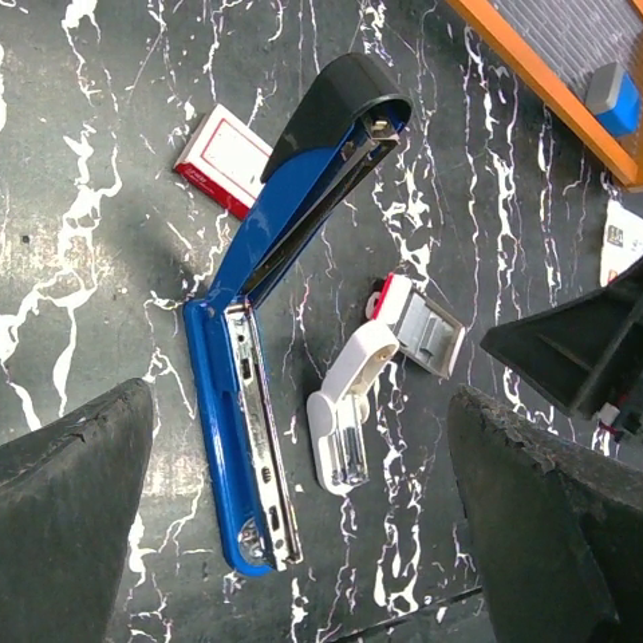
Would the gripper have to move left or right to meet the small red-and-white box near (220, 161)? left
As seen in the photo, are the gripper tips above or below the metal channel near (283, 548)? above
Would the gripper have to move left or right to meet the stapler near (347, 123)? right
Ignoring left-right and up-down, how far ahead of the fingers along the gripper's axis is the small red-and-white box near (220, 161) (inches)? roughly 6.8 inches
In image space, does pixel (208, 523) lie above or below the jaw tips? below
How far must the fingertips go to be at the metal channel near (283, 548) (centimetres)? roughly 17.8 centimetres
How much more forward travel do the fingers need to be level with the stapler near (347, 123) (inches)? roughly 3.3 inches
